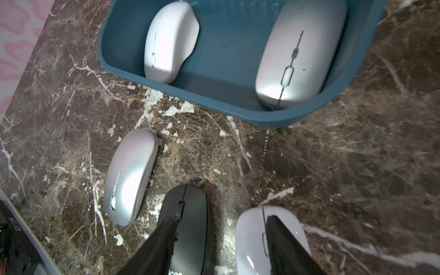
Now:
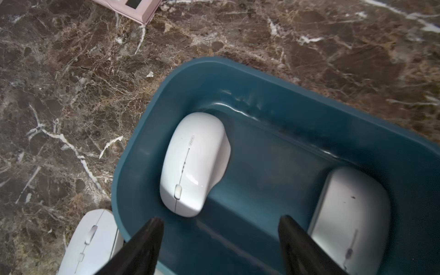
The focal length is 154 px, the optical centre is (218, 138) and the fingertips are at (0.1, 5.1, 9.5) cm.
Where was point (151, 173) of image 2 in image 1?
[138, 59]
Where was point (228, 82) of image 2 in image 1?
out of view
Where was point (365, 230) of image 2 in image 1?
[313, 29]
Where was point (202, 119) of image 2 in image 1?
[171, 4]
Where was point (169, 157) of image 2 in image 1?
[147, 36]
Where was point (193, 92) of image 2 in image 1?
out of view
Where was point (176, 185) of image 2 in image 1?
[152, 54]
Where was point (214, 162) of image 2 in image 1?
[179, 27]
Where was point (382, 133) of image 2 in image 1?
out of view
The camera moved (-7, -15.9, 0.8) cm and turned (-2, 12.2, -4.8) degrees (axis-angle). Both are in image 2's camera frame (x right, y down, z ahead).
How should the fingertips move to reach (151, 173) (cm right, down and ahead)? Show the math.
Match in image 1: (138, 59)
Lens distortion: small
Corrected for the turn = (138, 59) rotated by (2, -12.2, 4.8) degrees = (97, 31)
Disparity in y = 31 − 173 = -142 px
Pixels from centre = 31 − 138 = -107 px
Depth = (focal length × move down − pixels from centre × move ahead) / disparity = (154 × (-15.9) − (-107) × 0.8) / (-142) = (-2448.6 − (-85.6)) / (-142) = -2363 / (-142) = 16.6 cm
Right of the camera ≈ -7.2 cm
Down from the camera ≈ 3.6 cm
Offset = (right, down, depth) − fingertips = (-7.2, 3.6, 16.6) − (0.1, 5.1, 9.5) = (-7.3, -1.5, 7.1) cm
Between the fingers? no
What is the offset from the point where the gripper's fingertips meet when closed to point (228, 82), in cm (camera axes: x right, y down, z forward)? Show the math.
Match in image 1: out of view, so can't triangulate
Estimated depth ≈ 15.8 cm
Right of the camera ≈ 1.0 cm
Down from the camera ≈ -5.3 cm
Offset = (right, down, depth) − fingertips = (1.0, -5.3, 15.8) − (0.1, 5.1, 9.5) = (0.9, -10.4, 6.3) cm
Between the fingers? no
